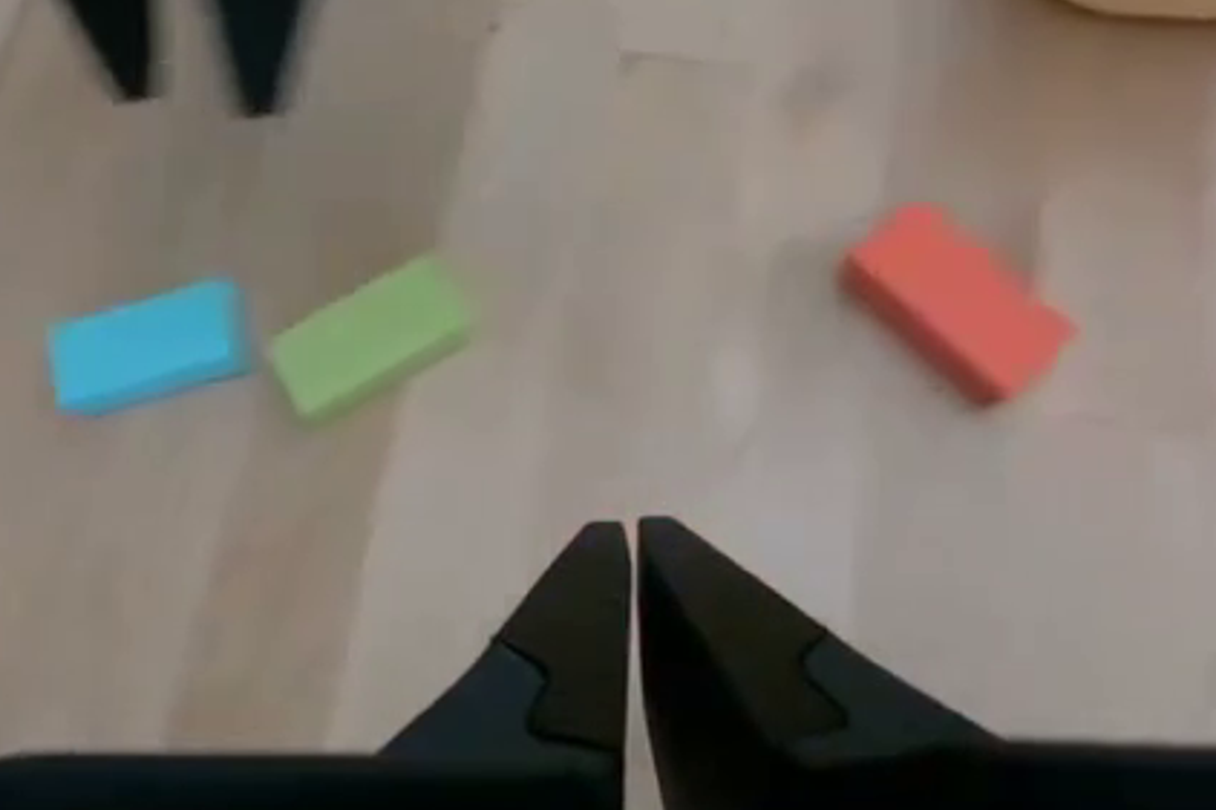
Q: With the camera held level facing south, which way from centre lies the matte green bar, east or west?
A: east
Q: If this photo were flipped vertically, which side would the light blue block at x=159, y=344 be on, left or right?
A: left
Q: Which of the matte green bar or the light blue block at x=159, y=344 would come nearer the other if slid leftward in the camera's view?
A: the matte green bar
